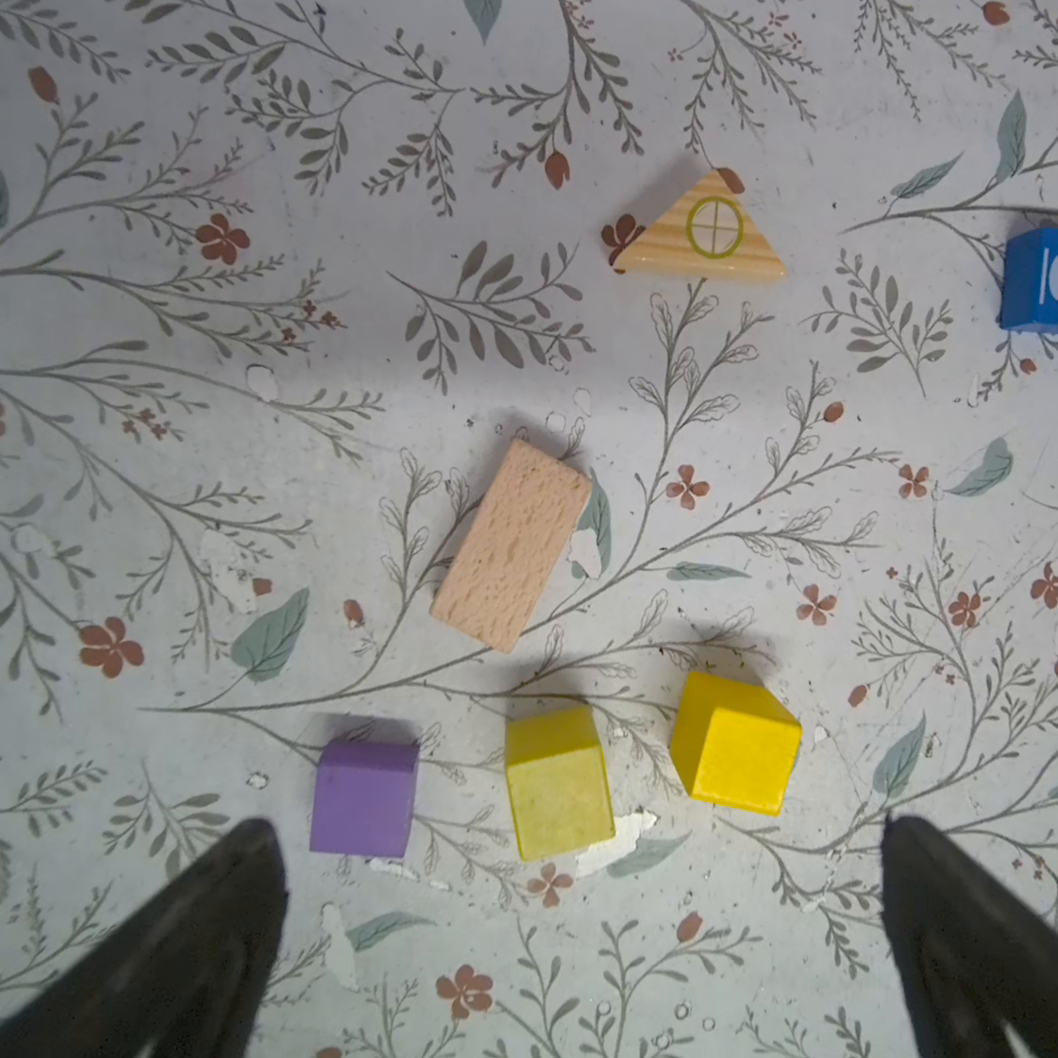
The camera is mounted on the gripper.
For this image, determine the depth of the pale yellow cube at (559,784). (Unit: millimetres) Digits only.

195

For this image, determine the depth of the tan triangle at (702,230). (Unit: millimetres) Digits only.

202

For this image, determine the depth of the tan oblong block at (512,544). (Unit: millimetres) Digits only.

203

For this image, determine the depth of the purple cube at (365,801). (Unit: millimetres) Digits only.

203

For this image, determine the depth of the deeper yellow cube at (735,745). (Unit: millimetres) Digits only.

200

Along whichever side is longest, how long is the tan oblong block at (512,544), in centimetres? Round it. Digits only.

6

